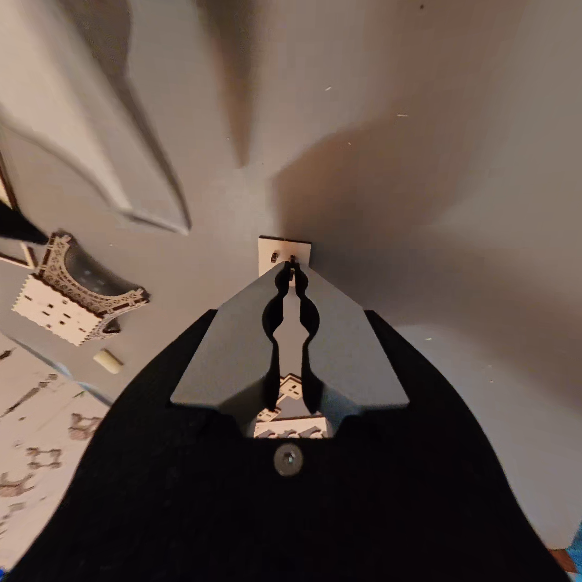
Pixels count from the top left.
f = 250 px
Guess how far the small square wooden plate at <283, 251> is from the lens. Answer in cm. ~15.1 centimetres
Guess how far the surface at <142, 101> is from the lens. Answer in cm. ~11.6 centimetres
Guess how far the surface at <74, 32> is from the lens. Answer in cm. ~4.2 centimetres
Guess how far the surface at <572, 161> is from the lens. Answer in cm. ~11.0 centimetres
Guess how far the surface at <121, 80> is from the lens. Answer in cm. ~11.3 centimetres
